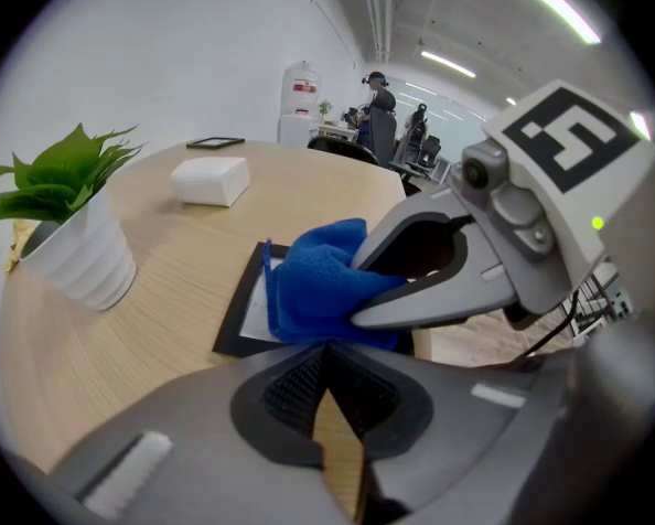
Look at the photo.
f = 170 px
Estimate depth: the spot at column 233, row 177.
A. 11.6 inches
B. 5.9 inches
C. 8.3 inches
D. 16.4 inches
Answer: C
distance from camera to the spot at column 213, row 193?
A. 11.8 inches
B. 7.8 inches
Answer: B
between the spot at column 265, row 203 and the spot at column 204, row 330 which is further from camera
A. the spot at column 204, row 330
B. the spot at column 265, row 203
Answer: B
Give me the difference in range between the spot at column 270, row 127 and the spot at column 186, row 151, the first being farther.
A. 43.6 inches
B. 26.9 inches
Answer: B
Can you tell how far the spot at column 283, row 322 is from the camera?
A. 4.1 inches
B. 8.3 inches
Answer: A
Length of the straight line joining the spot at column 265, row 203 and the spot at column 233, row 177?
A. 0.7 inches
B. 0.3 inches
C. 1.3 inches
D. 2.5 inches
Answer: D
